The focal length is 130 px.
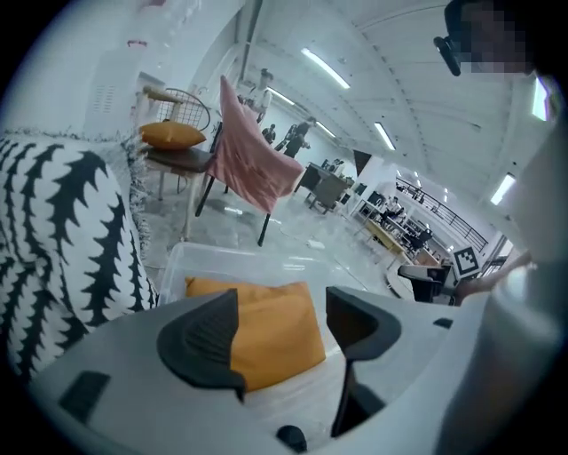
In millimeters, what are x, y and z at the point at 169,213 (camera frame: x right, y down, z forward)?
(-752, -77, 725)

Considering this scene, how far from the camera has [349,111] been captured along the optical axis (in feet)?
10.158

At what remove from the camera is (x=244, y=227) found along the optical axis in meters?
1.021

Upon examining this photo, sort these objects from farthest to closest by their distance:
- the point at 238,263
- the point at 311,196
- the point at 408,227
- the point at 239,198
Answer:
the point at 408,227, the point at 311,196, the point at 239,198, the point at 238,263

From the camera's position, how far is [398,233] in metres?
3.743

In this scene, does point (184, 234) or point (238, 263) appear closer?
point (238, 263)

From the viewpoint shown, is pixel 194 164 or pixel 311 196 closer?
pixel 194 164

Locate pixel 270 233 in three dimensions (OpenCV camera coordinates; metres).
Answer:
(-0.112, 0.067, 1.138)

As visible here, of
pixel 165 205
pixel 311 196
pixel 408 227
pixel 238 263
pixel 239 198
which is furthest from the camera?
pixel 408 227

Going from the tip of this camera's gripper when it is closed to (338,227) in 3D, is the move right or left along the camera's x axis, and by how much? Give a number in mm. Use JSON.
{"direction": "right", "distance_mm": 1022}

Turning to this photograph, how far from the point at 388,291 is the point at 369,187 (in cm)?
447.3

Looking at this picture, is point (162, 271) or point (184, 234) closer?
point (162, 271)

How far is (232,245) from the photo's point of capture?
2.664ft

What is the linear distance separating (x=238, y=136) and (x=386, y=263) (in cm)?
304.1

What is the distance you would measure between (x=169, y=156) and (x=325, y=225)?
6.740 feet

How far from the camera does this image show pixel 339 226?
8.223ft

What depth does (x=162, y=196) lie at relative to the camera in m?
0.796

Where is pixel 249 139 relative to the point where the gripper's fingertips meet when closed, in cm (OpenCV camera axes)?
(-18.3, -50.6, 51.0)

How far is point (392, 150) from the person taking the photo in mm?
3531

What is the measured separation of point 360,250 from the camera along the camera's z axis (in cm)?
202.0

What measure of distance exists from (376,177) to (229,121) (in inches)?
220.19

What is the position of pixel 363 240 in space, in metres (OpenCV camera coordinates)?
(1.733, 0.324, 2.641)

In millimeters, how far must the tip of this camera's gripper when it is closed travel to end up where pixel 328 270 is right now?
1091

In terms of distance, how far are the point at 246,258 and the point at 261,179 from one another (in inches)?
19.69

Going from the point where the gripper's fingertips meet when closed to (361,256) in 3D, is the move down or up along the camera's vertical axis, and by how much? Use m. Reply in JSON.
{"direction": "down", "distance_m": 0.405}

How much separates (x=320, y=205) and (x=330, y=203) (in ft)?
2.107

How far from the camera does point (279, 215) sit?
60.02 inches
